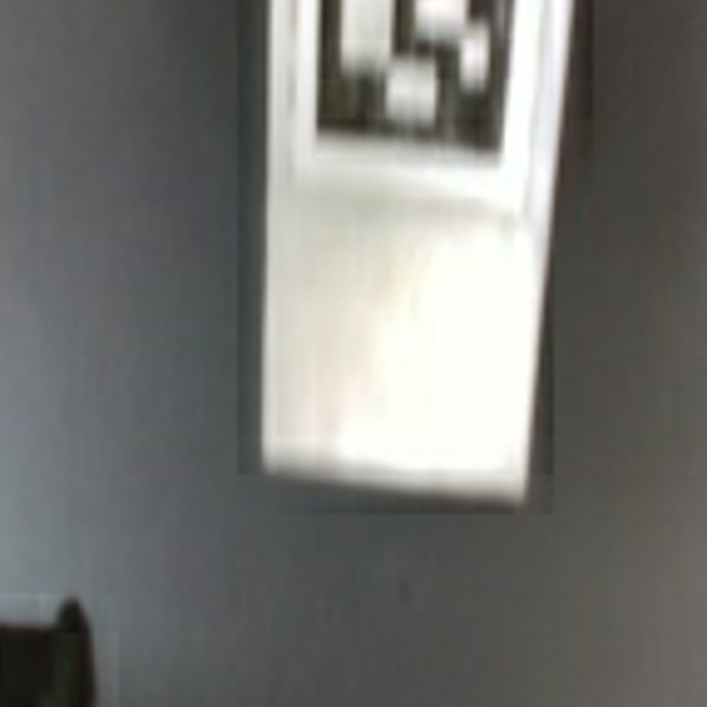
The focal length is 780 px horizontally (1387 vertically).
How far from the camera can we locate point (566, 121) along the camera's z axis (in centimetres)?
11.0

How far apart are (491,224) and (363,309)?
0.048ft

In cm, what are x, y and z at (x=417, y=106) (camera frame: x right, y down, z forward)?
(0.7, -1.4, 7.9)

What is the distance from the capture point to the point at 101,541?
0.419 ft

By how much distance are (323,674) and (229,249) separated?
0.04 m

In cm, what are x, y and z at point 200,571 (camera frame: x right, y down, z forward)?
(-2.5, 2.0, 12.9)

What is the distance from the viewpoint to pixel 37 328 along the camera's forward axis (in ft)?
0.39

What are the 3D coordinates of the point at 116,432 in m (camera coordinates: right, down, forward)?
(-0.037, 0.007, 0.123)

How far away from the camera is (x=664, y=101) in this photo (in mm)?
110

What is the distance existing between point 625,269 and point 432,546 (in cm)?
3.9

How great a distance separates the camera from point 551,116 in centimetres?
8.0

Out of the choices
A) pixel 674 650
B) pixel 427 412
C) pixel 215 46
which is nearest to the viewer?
pixel 427 412

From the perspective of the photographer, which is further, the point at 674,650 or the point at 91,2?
the point at 674,650

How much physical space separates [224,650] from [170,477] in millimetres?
20

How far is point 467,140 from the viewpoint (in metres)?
0.08

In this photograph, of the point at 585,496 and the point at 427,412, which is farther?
the point at 585,496

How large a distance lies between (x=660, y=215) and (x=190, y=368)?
71 mm

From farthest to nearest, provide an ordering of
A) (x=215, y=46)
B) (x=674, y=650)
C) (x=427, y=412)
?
(x=674, y=650)
(x=215, y=46)
(x=427, y=412)

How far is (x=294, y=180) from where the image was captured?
8.1 centimetres

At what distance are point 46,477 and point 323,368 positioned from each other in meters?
0.06

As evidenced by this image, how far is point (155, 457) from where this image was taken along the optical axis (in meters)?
0.12

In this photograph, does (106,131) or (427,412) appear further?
(106,131)

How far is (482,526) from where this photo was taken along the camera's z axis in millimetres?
127
